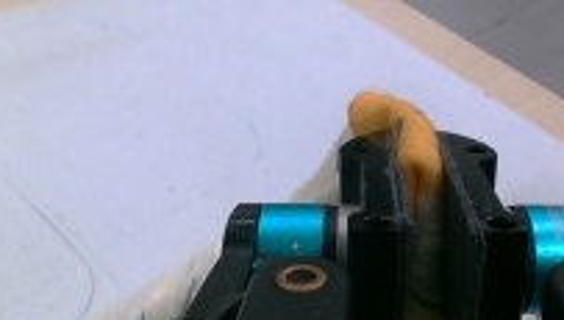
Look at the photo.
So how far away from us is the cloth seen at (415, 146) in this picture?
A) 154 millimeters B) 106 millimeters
B)
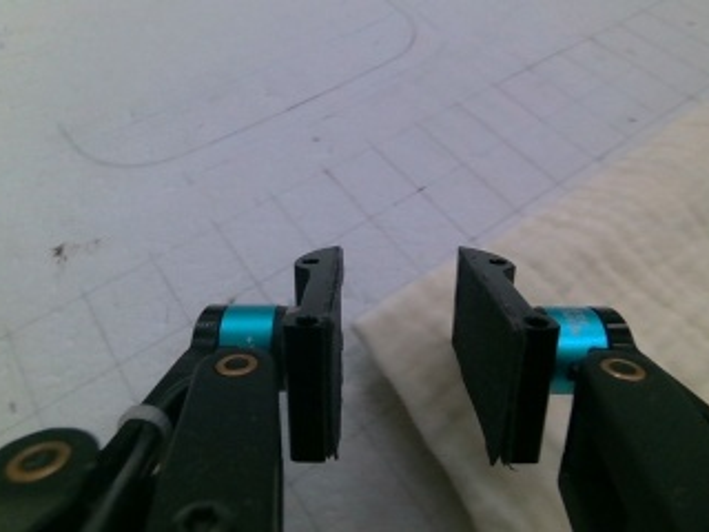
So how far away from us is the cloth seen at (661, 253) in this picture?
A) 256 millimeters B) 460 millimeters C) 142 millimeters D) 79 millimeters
C)
